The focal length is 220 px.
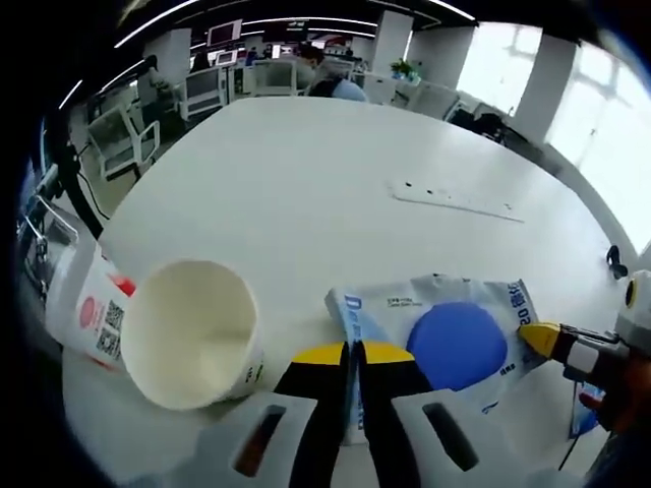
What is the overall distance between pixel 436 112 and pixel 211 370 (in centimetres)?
187.5

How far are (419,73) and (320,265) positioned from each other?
5.741 meters

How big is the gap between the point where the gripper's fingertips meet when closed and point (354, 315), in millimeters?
16

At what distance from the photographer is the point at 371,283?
0.188m

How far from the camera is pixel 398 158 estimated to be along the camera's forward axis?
35.6 cm

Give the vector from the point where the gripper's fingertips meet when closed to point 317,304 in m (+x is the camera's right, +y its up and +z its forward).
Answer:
(-0.019, 0.008, 0.044)

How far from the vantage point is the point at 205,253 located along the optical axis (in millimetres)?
180

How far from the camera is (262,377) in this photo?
0.409 ft

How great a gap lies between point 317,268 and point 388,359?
0.115 metres

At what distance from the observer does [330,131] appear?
39.5 centimetres

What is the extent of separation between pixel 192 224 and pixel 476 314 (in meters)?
0.301

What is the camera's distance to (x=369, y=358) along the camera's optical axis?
9.1 cm

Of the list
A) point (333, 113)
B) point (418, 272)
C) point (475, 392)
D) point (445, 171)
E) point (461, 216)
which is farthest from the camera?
point (333, 113)

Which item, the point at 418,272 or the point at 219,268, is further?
the point at 418,272

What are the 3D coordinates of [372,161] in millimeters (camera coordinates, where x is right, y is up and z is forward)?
(46, 148, 332)

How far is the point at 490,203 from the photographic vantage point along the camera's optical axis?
1.053 ft

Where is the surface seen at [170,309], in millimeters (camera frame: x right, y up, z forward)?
(-91, -30, 82)

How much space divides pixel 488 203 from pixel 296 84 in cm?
197.5

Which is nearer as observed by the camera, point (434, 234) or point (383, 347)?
point (383, 347)

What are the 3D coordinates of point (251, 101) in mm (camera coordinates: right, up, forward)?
(-318, 511, 554)

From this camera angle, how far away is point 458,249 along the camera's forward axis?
0.760 feet

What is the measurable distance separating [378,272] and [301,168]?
0.192m

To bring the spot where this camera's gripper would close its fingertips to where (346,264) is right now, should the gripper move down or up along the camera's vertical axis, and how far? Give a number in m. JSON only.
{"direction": "up", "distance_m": 0.038}

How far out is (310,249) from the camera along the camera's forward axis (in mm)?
202

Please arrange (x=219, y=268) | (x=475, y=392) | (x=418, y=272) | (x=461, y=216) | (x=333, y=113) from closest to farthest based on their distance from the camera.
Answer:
(x=219, y=268), (x=475, y=392), (x=418, y=272), (x=461, y=216), (x=333, y=113)

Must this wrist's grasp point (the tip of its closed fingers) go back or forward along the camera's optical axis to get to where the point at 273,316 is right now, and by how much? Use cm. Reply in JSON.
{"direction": "forward", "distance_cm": 3.1}

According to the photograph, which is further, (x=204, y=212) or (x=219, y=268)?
(x=204, y=212)
